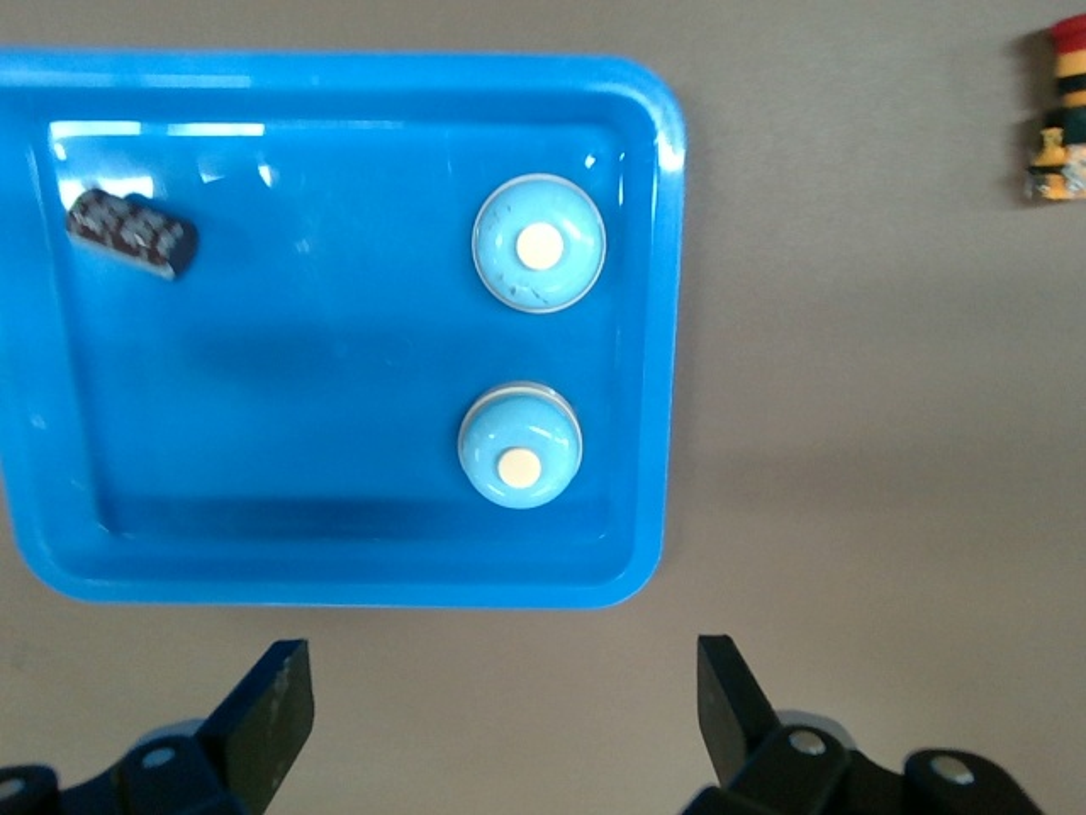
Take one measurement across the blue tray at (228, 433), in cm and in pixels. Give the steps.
Actual size ≈ 26.4 cm
Opposite edges: (338, 604), (343, 57)
Size in pixels = sqrt((343 - 338)^2 + (604 - 57)^2) = 547 px
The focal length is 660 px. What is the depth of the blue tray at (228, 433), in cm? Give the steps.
Distance from the camera = focal length * actual size / size in pixels = 660 * 26.4 / 547 = 31.9 cm
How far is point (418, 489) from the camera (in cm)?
35.8
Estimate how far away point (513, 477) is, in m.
0.309
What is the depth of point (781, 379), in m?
0.343
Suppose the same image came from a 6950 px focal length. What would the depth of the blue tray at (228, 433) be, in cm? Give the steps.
Distance from the camera = focal length * actual size / size in pixels = 6950 * 26.4 / 547 = 335.4 cm
